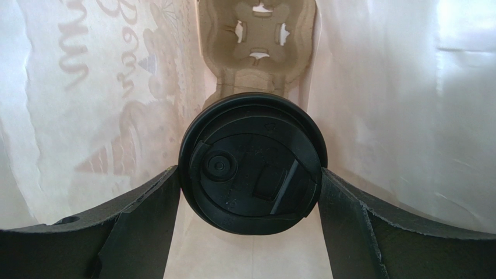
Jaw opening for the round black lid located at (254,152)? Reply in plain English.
To fit around the round black lid located at (254,152), the fingers should spread 3.2 inches.
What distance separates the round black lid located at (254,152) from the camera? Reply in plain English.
The depth of the round black lid located at (254,152) is 5.0 inches.
